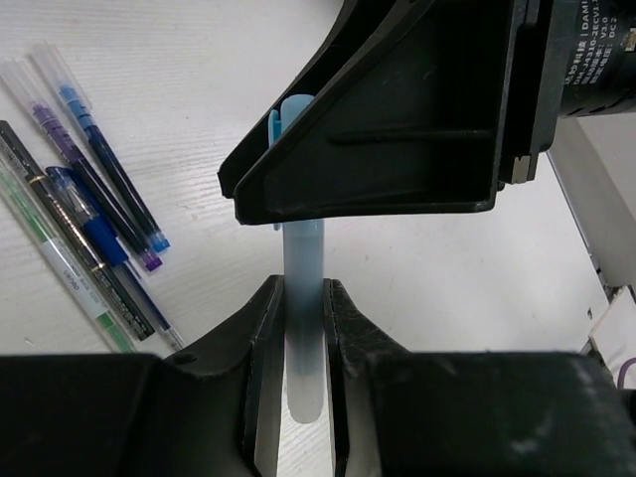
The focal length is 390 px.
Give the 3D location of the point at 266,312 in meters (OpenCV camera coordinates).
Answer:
(-0.015, 0.018, 0.105)

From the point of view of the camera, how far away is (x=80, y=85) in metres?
0.239

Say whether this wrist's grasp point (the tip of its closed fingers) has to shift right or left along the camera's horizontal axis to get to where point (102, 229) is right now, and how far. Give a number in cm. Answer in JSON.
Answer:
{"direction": "left", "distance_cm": 11.8}

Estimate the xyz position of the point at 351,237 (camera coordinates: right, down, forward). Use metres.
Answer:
(0.026, -0.006, 0.336)

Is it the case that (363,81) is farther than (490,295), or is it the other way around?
(490,295)

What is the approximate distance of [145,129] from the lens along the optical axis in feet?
0.838

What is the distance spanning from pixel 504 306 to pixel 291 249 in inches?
15.16

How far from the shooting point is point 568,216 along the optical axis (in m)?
0.601

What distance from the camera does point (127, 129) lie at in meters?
0.249

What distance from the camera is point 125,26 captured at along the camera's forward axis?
0.869 feet

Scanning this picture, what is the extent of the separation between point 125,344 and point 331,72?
18.0cm

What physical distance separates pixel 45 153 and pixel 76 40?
3.22 inches

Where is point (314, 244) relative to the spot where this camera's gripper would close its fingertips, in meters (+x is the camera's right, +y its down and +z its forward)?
(0.004, -0.016, -0.017)

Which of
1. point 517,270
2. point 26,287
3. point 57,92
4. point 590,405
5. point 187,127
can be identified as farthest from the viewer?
point 517,270

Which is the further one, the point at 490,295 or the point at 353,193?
the point at 490,295

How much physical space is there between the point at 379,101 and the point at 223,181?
0.205ft

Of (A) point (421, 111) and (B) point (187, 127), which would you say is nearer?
(A) point (421, 111)

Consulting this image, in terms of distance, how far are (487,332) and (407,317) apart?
0.392ft

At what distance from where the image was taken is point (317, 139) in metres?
0.113

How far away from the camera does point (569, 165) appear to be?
65.6 centimetres

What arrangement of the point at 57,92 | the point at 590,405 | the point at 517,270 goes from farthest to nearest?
the point at 517,270
the point at 57,92
the point at 590,405

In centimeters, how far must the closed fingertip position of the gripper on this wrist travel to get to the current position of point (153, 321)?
12.5

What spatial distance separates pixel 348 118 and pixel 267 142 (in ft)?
0.119

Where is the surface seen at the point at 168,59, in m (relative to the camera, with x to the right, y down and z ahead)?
(-0.110, -0.133, 0.278)

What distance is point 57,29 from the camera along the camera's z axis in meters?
0.239

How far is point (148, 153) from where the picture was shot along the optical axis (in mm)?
253

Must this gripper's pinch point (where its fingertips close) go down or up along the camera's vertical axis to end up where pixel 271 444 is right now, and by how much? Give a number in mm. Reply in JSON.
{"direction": "down", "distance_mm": 32}
